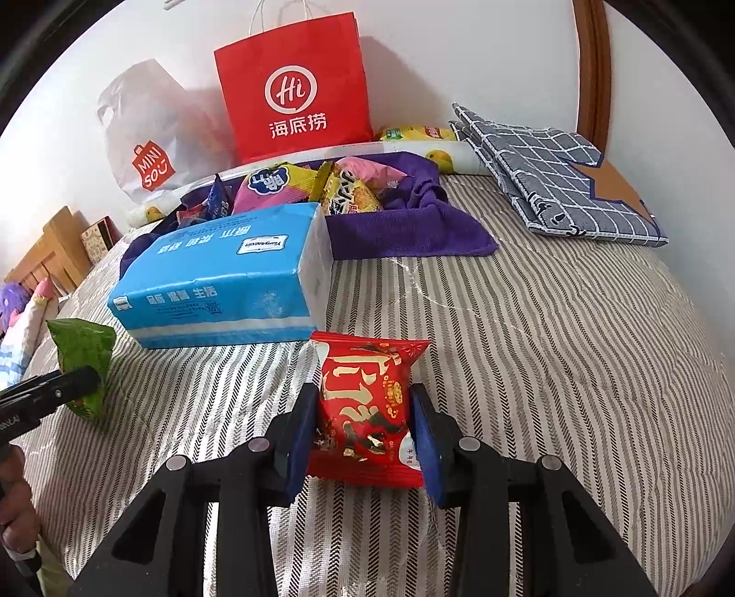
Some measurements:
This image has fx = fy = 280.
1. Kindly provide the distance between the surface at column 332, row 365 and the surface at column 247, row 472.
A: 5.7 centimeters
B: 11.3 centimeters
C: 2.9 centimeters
A
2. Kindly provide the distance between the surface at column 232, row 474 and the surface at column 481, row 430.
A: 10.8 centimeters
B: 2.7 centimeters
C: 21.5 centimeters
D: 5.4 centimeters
A
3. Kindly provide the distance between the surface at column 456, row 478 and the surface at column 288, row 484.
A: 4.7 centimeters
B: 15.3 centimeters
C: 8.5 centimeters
A
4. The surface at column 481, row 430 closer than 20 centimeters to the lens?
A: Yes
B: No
A
